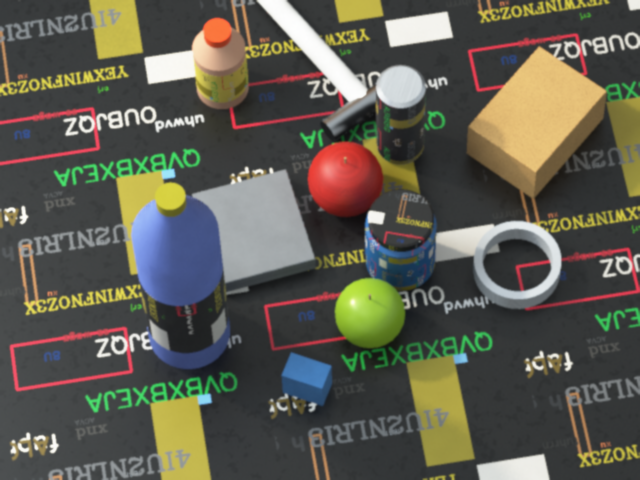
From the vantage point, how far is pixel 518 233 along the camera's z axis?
3092 mm

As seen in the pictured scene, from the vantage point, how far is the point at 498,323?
10.030ft

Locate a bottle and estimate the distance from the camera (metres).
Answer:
[181, 278], 2.847 metres

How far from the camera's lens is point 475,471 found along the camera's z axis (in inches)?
117.31

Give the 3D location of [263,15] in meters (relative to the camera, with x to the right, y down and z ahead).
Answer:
(-0.064, -0.256, 3.240)

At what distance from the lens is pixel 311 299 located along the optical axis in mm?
3075

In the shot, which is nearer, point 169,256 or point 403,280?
point 169,256

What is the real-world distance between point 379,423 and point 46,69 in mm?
575

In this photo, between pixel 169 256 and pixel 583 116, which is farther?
pixel 583 116

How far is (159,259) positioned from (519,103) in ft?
1.643

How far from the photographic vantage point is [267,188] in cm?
311.1

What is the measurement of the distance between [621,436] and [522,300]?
182mm

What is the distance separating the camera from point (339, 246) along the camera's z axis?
3.103 metres

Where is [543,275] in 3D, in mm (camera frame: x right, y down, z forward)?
(242, 38, 3082)

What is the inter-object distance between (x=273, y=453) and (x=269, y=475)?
2.5 centimetres

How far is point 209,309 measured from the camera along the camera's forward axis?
9.628 feet

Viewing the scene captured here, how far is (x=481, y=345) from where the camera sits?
9.993 ft

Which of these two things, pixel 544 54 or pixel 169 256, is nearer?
pixel 169 256

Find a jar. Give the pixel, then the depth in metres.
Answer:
(401, 239), 2.987 metres
